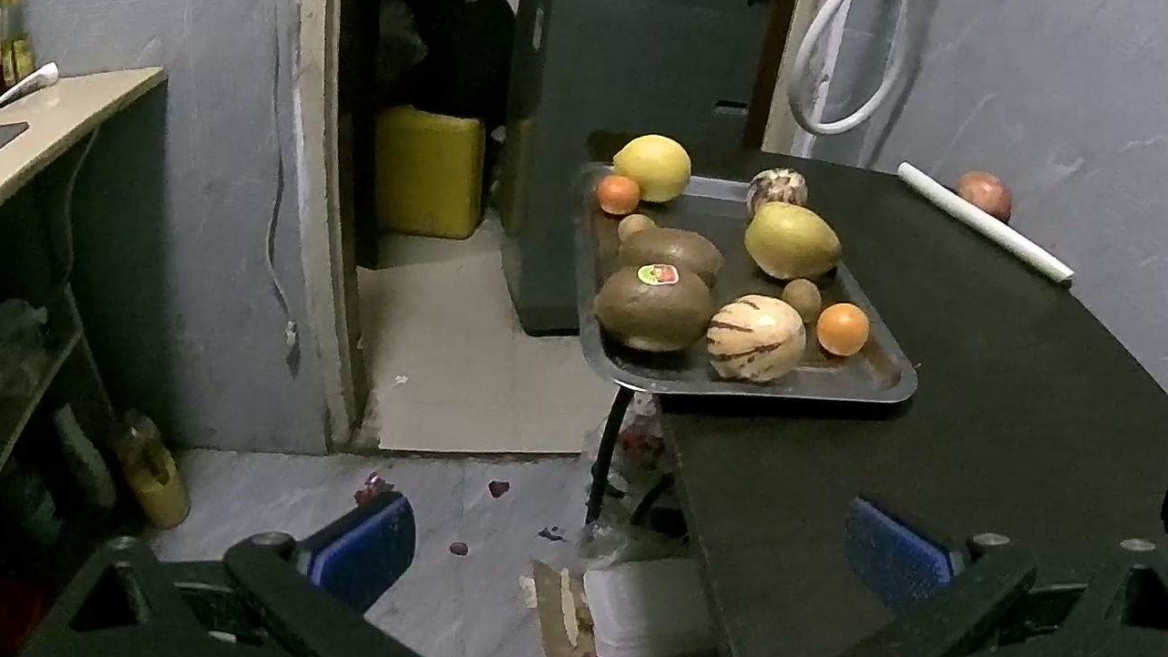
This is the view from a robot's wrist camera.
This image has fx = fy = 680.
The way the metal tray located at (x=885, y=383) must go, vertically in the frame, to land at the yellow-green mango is up.
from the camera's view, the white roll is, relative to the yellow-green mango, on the right.
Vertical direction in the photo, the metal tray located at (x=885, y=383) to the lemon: up.
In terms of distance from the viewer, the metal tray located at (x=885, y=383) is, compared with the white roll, closer.
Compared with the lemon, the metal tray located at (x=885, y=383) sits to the right in the photo.
